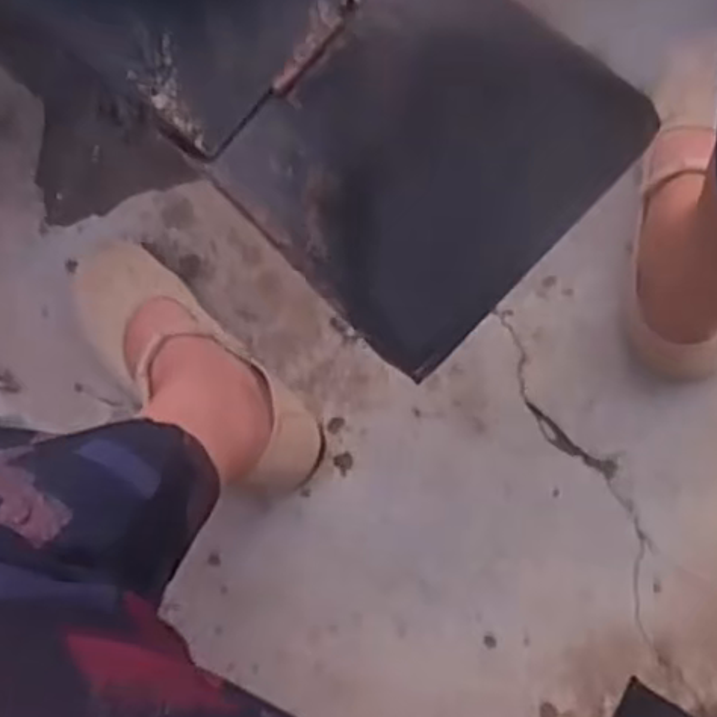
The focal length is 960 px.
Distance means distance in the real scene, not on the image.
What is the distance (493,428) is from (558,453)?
0.05 metres

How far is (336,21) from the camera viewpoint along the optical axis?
21.26 inches

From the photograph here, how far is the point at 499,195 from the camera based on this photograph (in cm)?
48.6

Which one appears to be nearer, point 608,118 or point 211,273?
point 608,118

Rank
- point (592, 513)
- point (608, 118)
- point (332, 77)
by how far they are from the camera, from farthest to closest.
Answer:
point (592, 513) → point (332, 77) → point (608, 118)

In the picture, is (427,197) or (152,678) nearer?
(152,678)

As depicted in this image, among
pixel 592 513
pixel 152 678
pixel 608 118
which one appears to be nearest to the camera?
pixel 152 678

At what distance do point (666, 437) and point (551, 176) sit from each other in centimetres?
31.3

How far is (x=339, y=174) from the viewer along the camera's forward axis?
52.7 centimetres

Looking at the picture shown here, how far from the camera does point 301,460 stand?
732mm

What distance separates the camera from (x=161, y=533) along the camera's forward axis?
0.51 metres

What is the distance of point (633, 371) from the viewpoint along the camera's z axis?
2.352ft

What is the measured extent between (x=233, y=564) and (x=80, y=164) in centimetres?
36.1

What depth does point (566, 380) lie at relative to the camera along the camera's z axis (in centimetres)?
73.1

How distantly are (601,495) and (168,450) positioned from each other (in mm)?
339

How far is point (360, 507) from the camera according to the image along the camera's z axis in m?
0.76

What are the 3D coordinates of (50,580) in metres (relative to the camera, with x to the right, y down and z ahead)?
(-0.121, 0.087, 0.390)

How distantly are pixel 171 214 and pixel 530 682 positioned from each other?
0.47 meters

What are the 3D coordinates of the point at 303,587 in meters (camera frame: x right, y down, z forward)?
(-0.042, 0.180, 0.770)

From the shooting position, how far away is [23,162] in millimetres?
840

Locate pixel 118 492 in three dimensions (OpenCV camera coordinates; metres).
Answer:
(-0.120, 0.067, 0.494)

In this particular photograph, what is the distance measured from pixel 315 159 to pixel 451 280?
11.3 centimetres

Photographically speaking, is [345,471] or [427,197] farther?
[345,471]
